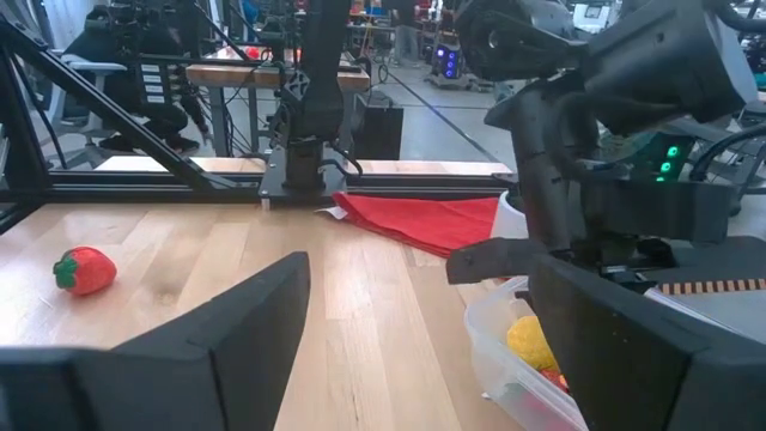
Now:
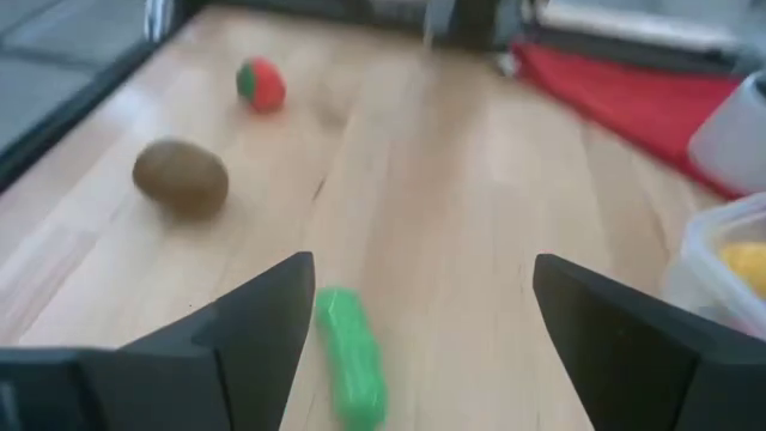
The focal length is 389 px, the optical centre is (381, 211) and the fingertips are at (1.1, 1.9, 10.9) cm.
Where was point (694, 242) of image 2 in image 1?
[474, 329]
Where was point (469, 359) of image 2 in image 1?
out of view
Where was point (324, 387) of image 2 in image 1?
out of view
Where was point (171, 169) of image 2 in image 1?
out of view
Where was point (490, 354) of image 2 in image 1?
out of view
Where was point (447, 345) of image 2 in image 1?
out of view
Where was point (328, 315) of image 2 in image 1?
out of view
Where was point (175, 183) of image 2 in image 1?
out of view
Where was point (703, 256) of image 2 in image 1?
[487, 340]
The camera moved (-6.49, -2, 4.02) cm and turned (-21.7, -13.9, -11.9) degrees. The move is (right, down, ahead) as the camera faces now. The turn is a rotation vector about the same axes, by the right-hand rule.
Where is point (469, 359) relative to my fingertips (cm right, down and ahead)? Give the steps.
Match in image 1: out of view, so can't triangulate
Estimated depth ≈ 24.6 cm
Right of the camera = (x - centre x) · depth / focal length = (469 - 381) · 24.6 / 389 = 5.6 cm
Down from the camera = (y - centre y) · depth / focal length = (359 - 211) · 24.6 / 389 = 9.4 cm
From the fingertips = (right, down, depth) - fingertips = (5.6, 9.4, 24.6) - (1.1, 1.9, 10.9) = (4.5, 7.5, 13.7) cm
Is that point where the fingertips would close? no
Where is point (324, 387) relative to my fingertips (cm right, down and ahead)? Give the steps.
Match in image 1: out of view, so can't triangulate
Estimated depth ≈ 22.7 cm
Right of the camera = (x - centre x) · depth / focal length = (324 - 381) · 22.7 / 389 = -3.3 cm
Down from the camera = (y - centre y) · depth / focal length = (387 - 211) · 22.7 / 389 = 10.3 cm
From the fingertips = (right, down, depth) - fingertips = (-3.3, 10.3, 22.7) - (1.1, 1.9, 10.9) = (-4.4, 8.4, 11.8) cm
Is that point where the fingertips would close? no
